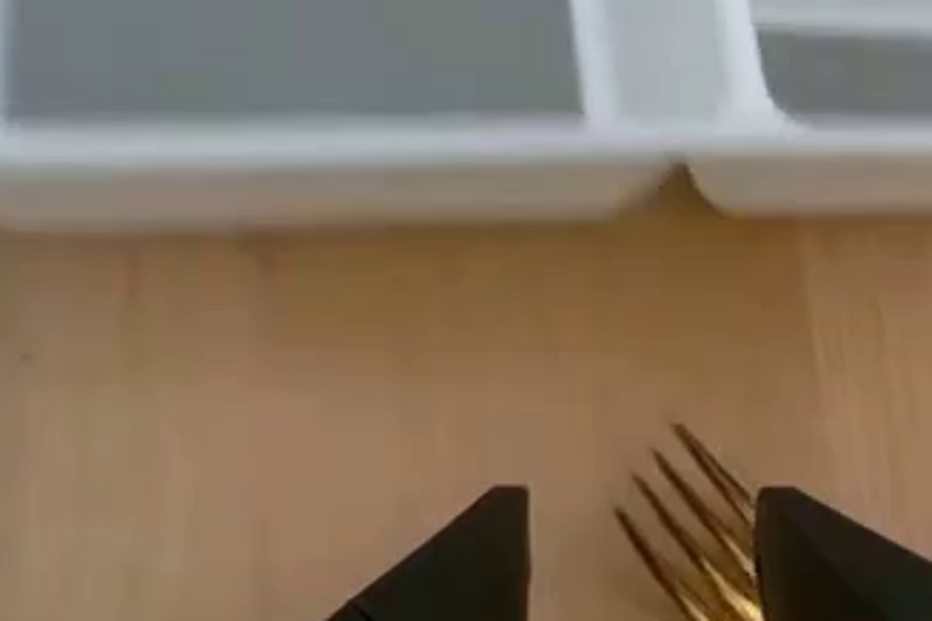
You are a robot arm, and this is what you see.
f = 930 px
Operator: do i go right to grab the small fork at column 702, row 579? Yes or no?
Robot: yes
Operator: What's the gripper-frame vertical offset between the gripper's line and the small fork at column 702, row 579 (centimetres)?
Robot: 2.8 cm down
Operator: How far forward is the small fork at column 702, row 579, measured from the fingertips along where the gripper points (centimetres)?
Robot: 3.1 cm
